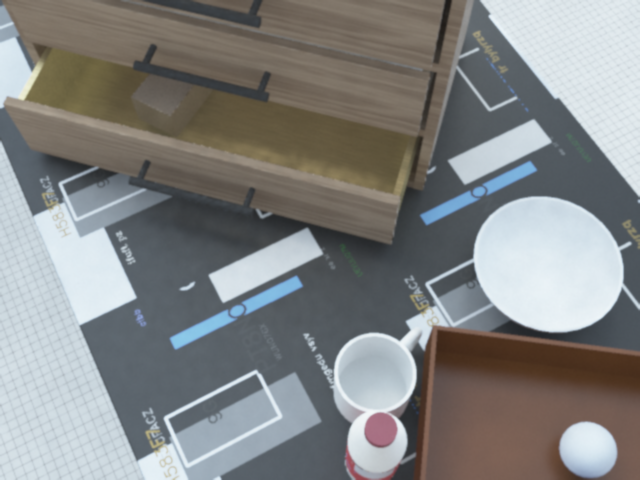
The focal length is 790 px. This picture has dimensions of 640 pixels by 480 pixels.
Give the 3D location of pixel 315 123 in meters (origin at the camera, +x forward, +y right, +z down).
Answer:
(1.025, -0.006, -0.152)

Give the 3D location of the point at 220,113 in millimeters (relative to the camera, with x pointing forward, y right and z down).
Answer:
(1032, -131, -166)

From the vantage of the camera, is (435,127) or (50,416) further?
(50,416)

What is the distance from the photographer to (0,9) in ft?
3.707

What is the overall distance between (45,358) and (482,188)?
0.996m

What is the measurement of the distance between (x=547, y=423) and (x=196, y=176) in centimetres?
49.2

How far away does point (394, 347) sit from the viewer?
849 mm

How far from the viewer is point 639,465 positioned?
2.783ft

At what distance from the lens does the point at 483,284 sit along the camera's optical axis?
35.12 inches

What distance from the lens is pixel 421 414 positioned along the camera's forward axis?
84.7 cm

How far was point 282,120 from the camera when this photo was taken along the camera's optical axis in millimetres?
1027

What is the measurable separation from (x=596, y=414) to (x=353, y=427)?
0.301 m

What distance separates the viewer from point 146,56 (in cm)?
85.9

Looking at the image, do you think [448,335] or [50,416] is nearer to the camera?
[448,335]

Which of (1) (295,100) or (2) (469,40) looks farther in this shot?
(2) (469,40)

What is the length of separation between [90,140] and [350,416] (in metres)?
0.444

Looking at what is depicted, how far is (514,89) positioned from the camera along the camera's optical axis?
3.499ft

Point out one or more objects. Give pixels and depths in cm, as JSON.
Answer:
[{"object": "bowl", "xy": [548, 264], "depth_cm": 95.0}, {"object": "bottle", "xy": [375, 446], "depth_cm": 70.8}]
